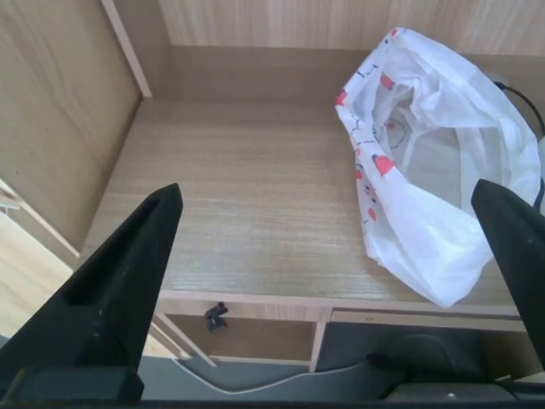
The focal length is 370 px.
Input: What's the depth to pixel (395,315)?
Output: 50.5 centimeters
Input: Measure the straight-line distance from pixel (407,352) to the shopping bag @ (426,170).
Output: 72.0 centimeters
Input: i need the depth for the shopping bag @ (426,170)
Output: 52.2 centimeters
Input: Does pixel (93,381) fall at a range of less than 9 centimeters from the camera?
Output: yep
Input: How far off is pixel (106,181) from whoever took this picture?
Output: 56.0 centimeters
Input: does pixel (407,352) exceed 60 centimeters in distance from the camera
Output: yep
